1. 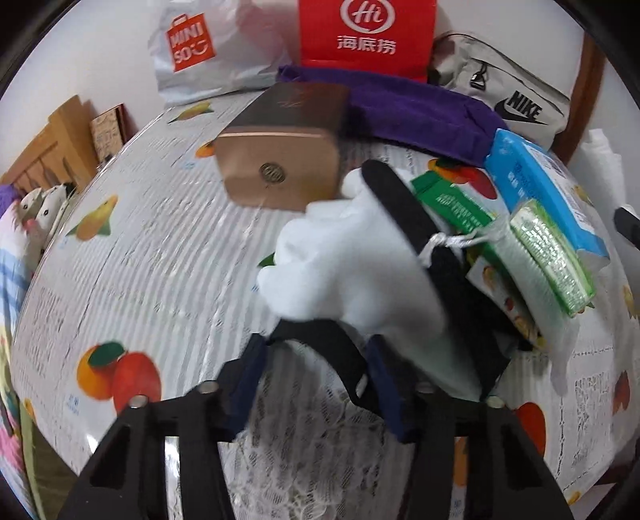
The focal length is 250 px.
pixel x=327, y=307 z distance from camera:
10 centimeters
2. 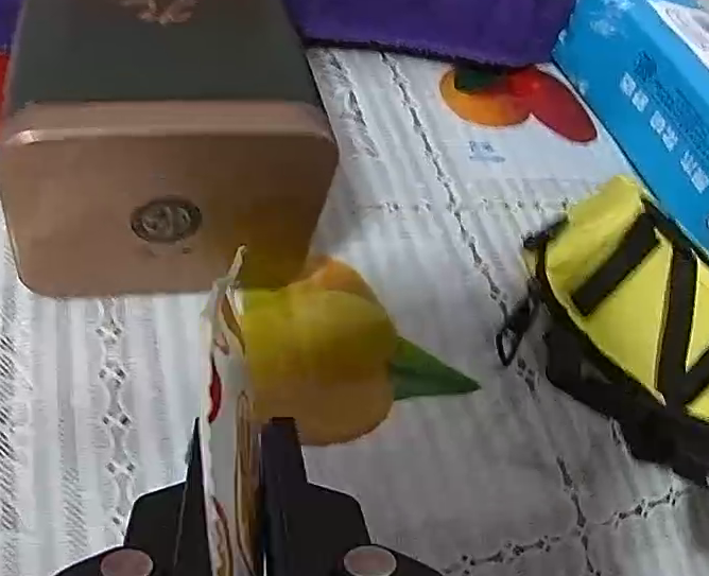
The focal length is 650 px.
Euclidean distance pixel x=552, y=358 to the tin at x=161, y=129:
14 centimeters
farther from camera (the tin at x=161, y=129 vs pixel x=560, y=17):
Pixel x=560, y=17
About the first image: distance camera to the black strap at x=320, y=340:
12 centimeters
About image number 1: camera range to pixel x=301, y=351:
12 centimeters
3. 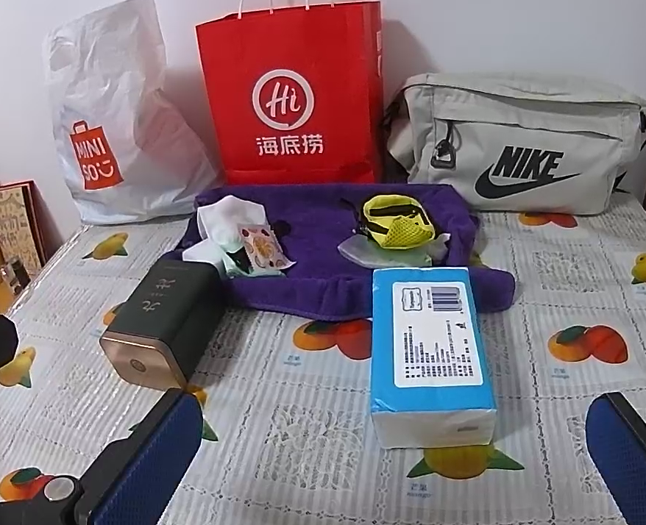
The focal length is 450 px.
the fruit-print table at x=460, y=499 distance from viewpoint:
28 centimeters
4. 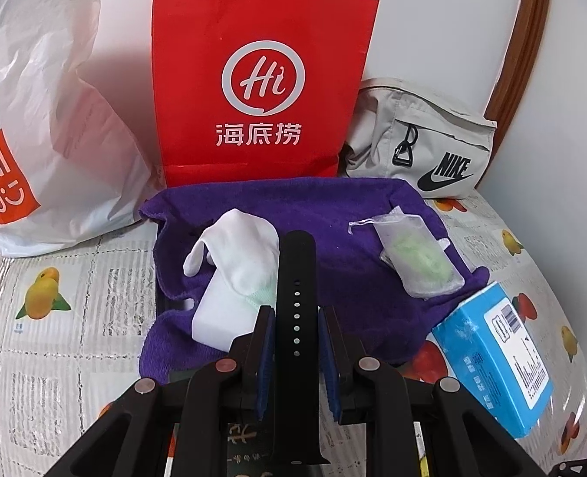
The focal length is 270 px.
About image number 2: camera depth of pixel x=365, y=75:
26 centimeters
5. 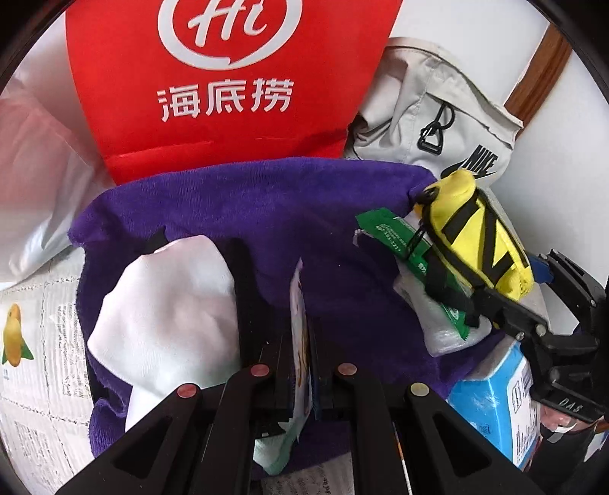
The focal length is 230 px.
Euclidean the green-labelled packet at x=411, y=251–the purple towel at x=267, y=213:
12 centimeters
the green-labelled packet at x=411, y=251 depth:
16 centimeters
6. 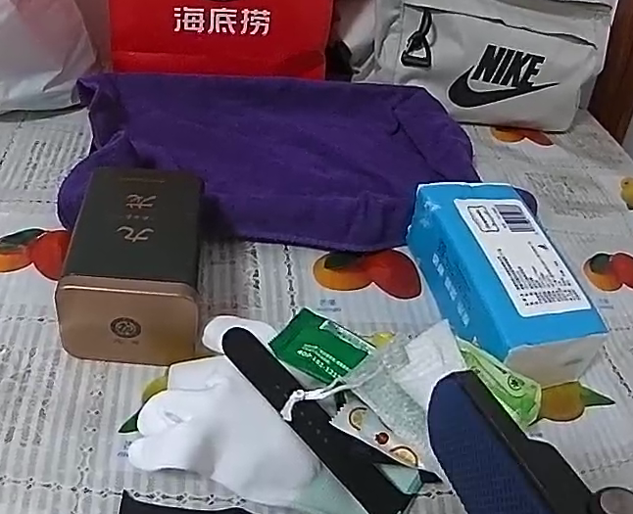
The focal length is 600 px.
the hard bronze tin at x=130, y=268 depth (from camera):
32 centimeters
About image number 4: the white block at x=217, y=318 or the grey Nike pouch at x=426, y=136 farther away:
The grey Nike pouch
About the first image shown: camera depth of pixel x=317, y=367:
12 centimeters
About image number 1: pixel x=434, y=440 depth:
5 centimeters
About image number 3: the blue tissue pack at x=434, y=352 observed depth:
33 centimeters
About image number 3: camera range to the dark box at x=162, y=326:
38 centimeters
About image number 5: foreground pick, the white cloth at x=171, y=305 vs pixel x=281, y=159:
The white cloth at x=171, y=305
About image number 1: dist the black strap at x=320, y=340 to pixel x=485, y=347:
8 centimeters
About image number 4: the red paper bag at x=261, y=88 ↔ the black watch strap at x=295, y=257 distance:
19 centimeters
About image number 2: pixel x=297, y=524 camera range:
9 centimeters
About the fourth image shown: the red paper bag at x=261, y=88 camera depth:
24 centimeters
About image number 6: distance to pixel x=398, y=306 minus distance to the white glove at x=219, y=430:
15 centimeters
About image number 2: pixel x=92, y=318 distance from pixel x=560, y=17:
26 centimeters
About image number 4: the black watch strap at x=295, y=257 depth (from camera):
14 centimeters
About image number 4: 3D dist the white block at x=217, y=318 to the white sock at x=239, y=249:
5 centimeters
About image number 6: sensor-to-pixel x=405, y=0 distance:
60 centimeters
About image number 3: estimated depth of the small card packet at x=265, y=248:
52 centimeters
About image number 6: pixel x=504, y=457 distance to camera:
9 centimeters
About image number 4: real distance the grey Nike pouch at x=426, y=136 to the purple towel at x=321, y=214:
20 centimeters
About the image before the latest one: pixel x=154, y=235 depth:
16 centimeters
